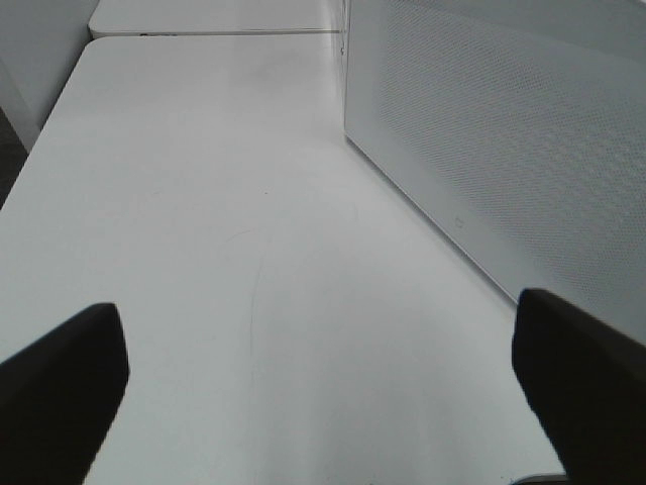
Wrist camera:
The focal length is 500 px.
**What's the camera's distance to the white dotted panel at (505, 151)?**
Approximately 35.2 cm

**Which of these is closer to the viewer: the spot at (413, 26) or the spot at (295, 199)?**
The spot at (413, 26)

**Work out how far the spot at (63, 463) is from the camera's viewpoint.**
Approximately 9.4 cm

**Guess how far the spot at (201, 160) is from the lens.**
Approximately 53.9 cm

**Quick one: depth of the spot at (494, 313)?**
Approximately 41.4 cm

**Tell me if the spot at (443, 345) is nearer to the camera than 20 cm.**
Nope

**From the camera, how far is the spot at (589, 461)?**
Approximately 9.4 cm

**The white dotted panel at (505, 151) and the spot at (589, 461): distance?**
Approximately 28.5 cm

